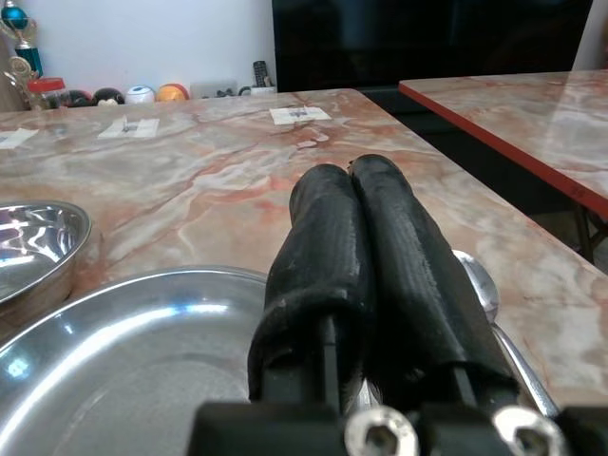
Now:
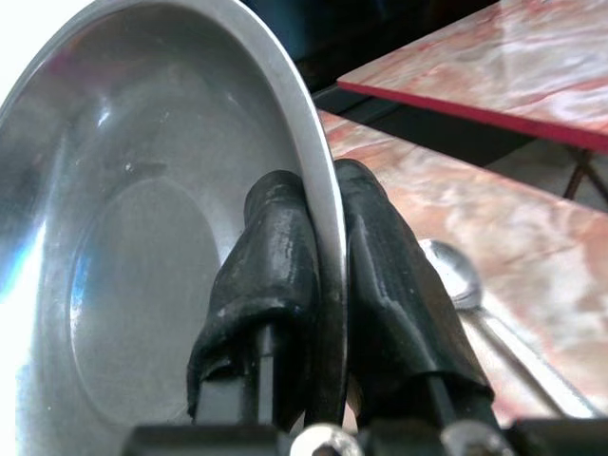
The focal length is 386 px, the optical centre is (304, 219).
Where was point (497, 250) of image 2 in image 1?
[519, 284]
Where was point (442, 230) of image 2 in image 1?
[472, 250]
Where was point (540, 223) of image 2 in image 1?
[564, 276]
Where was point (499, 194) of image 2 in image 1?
[532, 238]
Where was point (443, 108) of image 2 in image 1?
[496, 146]
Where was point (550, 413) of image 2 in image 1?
hidden
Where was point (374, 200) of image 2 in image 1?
on the gripper
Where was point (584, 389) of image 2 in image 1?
hidden
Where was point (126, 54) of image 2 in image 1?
out of view
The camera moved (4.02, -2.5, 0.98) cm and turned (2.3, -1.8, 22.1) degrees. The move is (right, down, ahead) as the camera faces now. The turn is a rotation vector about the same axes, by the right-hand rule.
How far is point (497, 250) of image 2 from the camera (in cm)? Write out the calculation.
Match in image 1: (519, 284)
Lens distortion: small
Without the rotation = (519, 284) rotated by (-2.3, 1.8, -22.1) degrees = (548, 211)
Disparity in x = 548 − 497 = 51 px
Pixels from centre = 548 − 304 = 244 px
Depth = (focal length × move right − pixels from centre × move ahead) / disparity = (386 × 4.02 − 244 × 0.98) / 51 = (1551.72 − 239.12) / 51 = 1312.6 / 51 = 25.7 cm
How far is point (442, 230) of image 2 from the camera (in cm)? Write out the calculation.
Match in image 1: (472, 250)
Lens distortion: small
Without the rotation = (472, 250) rotated by (-2.3, 1.8, -22.1) degrees = (489, 197)
Disparity in x = 489 − 442 = 47 px
Pixels from centre = 489 − 304 = 185 px
Depth = (focal length × move right − pixels from centre × move ahead) / disparity = (386 × 4.02 − 185 × 0.98) / 47 = (1551.72 − 181.3) / 47 = 1370.42 / 47 = 29.2 cm
